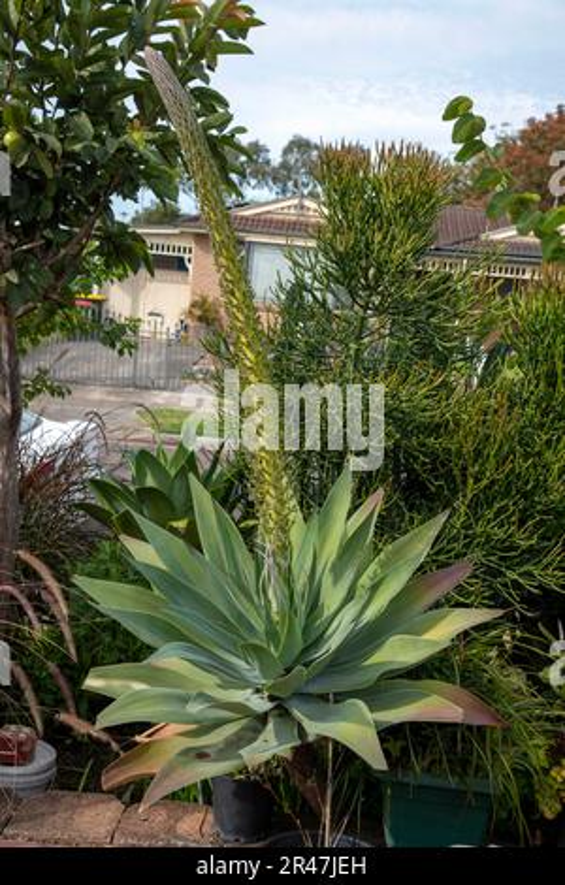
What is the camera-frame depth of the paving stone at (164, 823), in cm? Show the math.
Edge pixels: (114, 830), (215, 829)
Actual size across the view ≈ 37.0 cm
Apparent size = √((215 − 114)² + (830 − 829)²) = 101 px
Focal length ≈ 1000 px
Depth = focal length × actual size ÷ apparent size = 1000 × 37.0 ÷ 101 = 366.3 cm
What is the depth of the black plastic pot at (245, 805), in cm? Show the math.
Edge pixels: (241, 777), (241, 842)
Actual size across the view ≈ 23.4 cm
Apparent size = 842 − 777 = 65 px
Depth = focal length × actual size ÷ apparent size = 1000 × 23.4 ÷ 65 = 360.0 cm
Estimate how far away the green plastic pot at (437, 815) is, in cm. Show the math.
Edge pixels: (382, 809), (491, 809)
Actual size across the view ≈ 38.8 cm
Apparent size = 491 − 382 = 109 px
Depth = focal length × actual size ÷ apparent size = 1000 × 38.8 ÷ 109 = 356.0 cm
